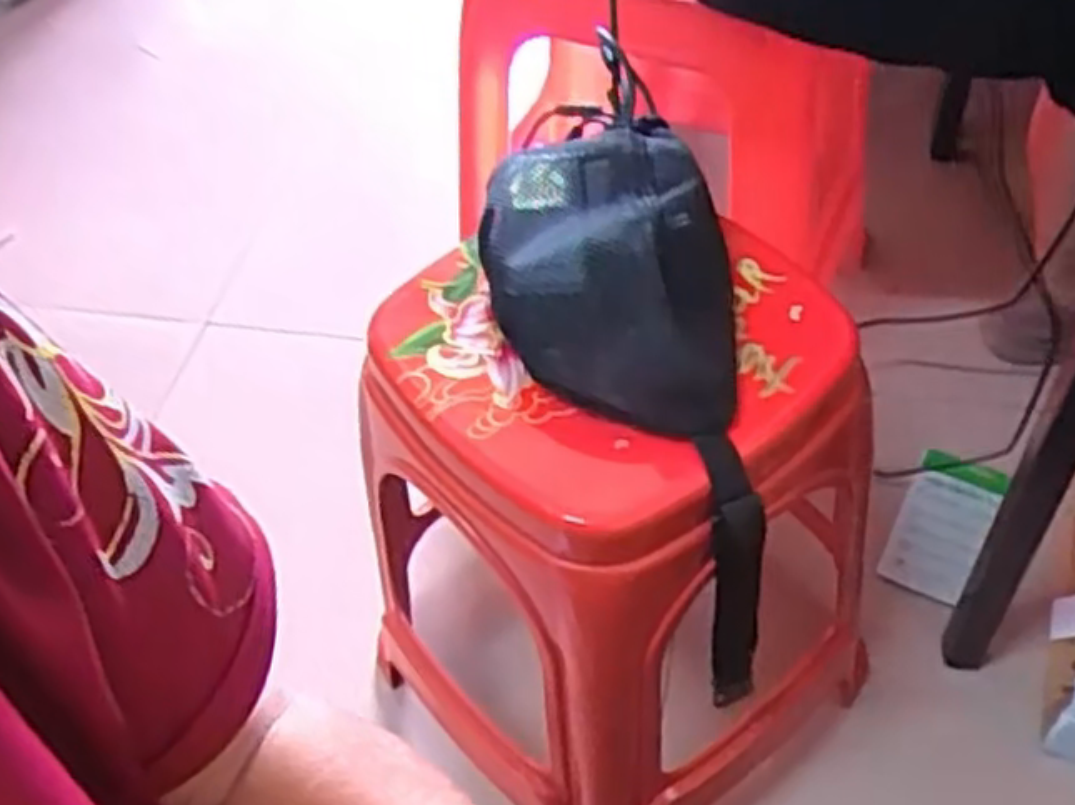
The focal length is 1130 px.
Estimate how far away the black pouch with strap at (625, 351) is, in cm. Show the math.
Endpoints: (573, 126), (720, 707)
Physical size ~ 36.5 cm
Apparent size = sqrt((720 - 573)**2 + (707 - 126)**2) = 599 px
Depth = focal length * physical size / apparent size = 1130 * 36.5 / 599 = 68.9 cm
